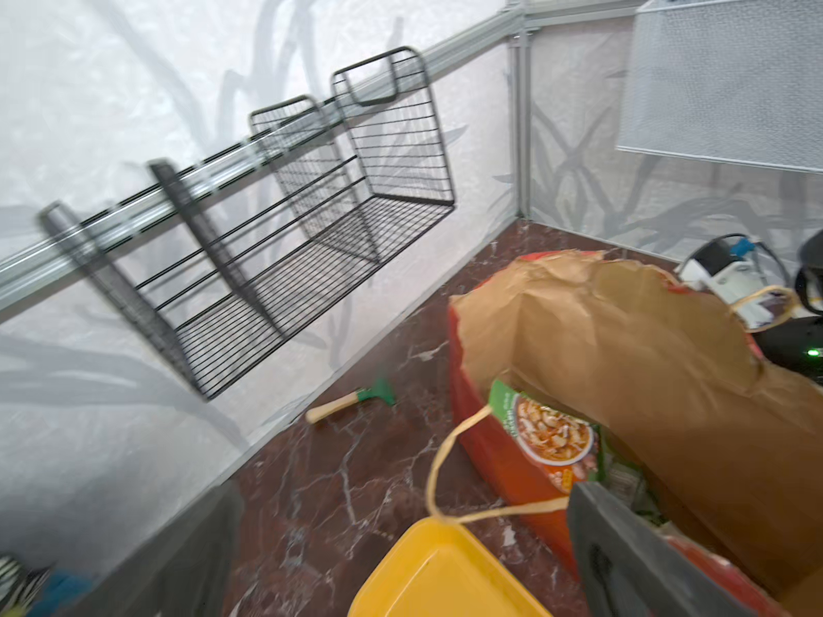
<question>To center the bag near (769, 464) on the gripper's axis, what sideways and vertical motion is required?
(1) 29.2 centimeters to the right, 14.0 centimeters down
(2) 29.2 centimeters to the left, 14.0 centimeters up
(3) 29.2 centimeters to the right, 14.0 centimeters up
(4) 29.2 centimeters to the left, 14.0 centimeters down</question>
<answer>(1) 29.2 centimeters to the right, 14.0 centimeters down</answer>
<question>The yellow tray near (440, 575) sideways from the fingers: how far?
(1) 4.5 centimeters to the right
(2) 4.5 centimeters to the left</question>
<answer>(1) 4.5 centimeters to the right</answer>
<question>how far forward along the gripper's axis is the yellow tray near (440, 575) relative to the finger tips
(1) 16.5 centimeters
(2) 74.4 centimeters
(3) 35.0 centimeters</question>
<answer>(1) 16.5 centimeters</answer>
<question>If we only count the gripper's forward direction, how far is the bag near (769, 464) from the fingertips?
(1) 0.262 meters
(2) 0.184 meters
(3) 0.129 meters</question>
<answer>(3) 0.129 meters</answer>
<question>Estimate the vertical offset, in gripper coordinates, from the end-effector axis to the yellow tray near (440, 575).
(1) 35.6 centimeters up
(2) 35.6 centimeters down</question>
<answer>(2) 35.6 centimeters down</answer>
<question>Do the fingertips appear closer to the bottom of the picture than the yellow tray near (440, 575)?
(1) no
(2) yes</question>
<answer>(1) no</answer>
